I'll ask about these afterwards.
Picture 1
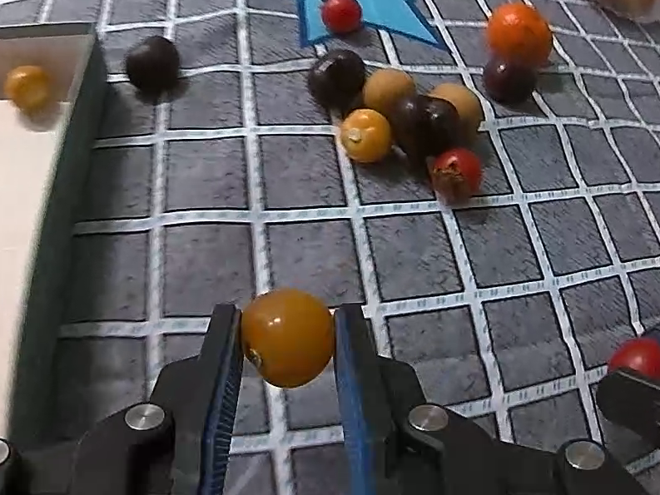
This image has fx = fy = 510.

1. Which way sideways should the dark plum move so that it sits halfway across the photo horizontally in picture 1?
right
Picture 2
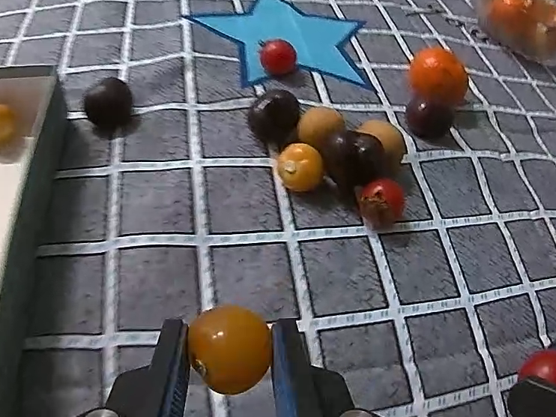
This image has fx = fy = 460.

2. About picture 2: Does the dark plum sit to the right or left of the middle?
left
